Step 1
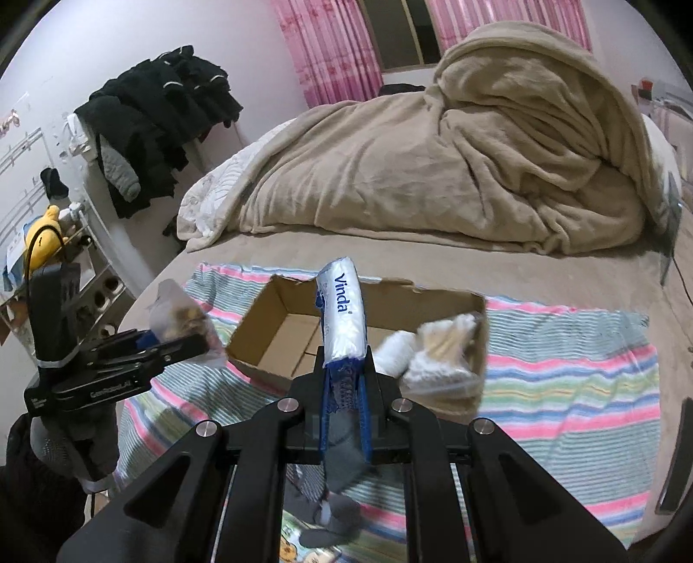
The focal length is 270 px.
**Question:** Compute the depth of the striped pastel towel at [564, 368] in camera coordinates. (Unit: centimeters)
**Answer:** approximately 20.0 cm

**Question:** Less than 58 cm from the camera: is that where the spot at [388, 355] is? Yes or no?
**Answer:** yes

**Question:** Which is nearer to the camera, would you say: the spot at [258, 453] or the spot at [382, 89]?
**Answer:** the spot at [258, 453]

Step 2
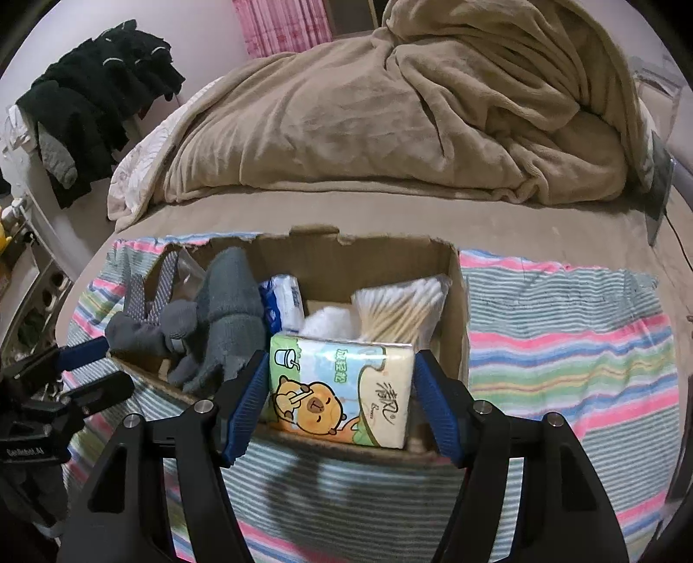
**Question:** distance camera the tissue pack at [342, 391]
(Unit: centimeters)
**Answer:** approximately 10.2 cm

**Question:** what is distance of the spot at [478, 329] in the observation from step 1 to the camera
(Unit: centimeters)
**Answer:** approximately 21.7 cm

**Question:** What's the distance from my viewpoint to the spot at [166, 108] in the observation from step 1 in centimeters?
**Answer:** approximately 101.0 cm

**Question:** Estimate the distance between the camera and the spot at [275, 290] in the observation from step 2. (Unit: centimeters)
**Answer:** approximately 19.8 cm

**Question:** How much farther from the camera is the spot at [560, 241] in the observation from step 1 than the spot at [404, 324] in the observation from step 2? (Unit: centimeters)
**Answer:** 18.7 cm

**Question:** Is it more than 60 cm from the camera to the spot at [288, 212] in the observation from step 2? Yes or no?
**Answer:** no

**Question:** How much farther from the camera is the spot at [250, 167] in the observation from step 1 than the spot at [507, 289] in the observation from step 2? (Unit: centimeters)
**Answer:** 42.3 cm

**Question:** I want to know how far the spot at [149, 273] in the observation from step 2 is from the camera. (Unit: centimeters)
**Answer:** approximately 19.8 cm

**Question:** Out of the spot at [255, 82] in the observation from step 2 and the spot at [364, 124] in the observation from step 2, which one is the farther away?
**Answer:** the spot at [255, 82] in the observation from step 2

